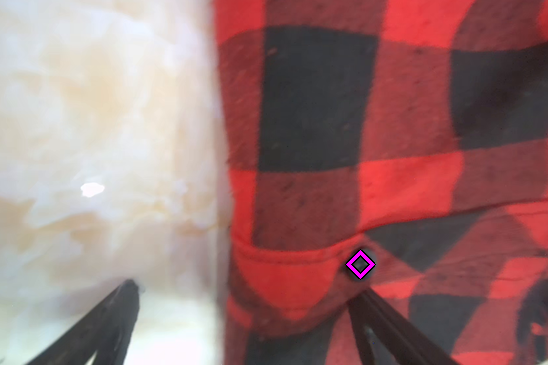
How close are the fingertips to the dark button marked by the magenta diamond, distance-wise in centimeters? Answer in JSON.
{"answer_cm": 5.0}
